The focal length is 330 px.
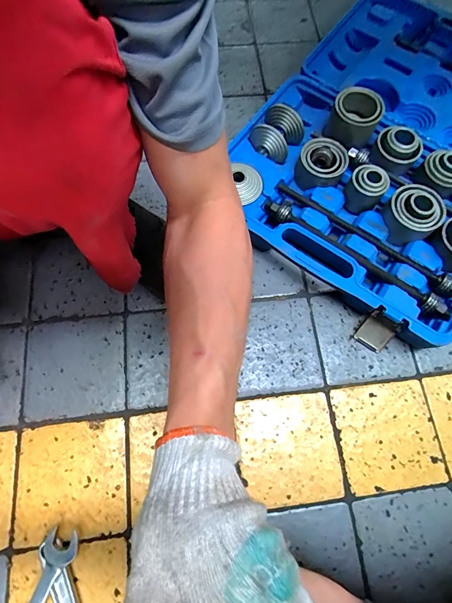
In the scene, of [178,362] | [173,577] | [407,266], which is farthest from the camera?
[407,266]

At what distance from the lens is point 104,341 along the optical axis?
1.745 feet

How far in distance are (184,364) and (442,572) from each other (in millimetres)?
487

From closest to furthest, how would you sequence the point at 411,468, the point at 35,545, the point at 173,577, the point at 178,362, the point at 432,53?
the point at 173,577 → the point at 178,362 → the point at 35,545 → the point at 411,468 → the point at 432,53

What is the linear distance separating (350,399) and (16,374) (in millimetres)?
525

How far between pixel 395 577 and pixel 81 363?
53.5 centimetres

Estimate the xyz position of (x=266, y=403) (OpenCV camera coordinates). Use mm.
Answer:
(63, 159, 513)

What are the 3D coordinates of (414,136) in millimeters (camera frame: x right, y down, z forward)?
(349, -304, 607)

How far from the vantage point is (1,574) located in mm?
429

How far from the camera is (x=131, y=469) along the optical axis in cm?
47.4

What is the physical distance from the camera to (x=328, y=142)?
596mm

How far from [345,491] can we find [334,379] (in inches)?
6.21

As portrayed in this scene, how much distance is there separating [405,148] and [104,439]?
70.4cm

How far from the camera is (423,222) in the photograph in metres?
0.544

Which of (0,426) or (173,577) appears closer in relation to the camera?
(173,577)

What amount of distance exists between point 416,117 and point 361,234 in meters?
0.369

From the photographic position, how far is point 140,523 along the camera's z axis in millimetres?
201

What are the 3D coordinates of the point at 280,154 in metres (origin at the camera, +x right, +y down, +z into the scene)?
(0.102, -0.277, 0.618)

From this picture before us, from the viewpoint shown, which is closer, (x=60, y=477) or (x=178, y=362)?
(x=178, y=362)

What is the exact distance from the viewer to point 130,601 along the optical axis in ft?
0.569

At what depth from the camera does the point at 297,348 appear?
54.4 centimetres

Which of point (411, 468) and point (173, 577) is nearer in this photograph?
point (173, 577)

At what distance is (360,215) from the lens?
593 millimetres
